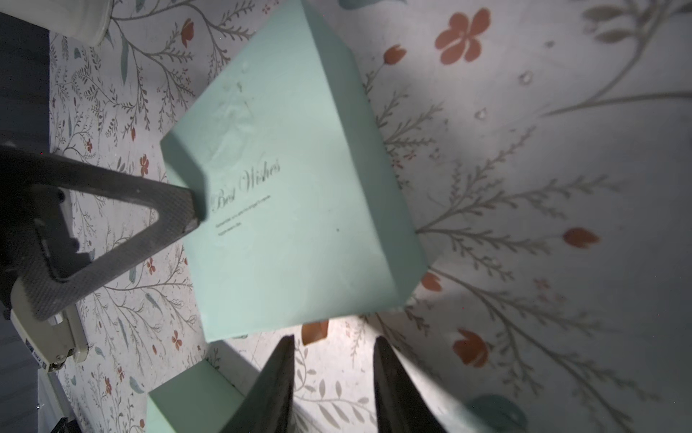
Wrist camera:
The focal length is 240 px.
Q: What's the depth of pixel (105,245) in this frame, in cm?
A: about 25.6 cm
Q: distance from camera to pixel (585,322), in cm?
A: about 7.1 cm
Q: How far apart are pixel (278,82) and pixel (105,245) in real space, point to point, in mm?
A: about 294 mm
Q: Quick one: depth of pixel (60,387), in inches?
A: about 15.0 in
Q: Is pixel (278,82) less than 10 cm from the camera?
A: yes
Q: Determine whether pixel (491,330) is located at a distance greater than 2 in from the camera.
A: yes
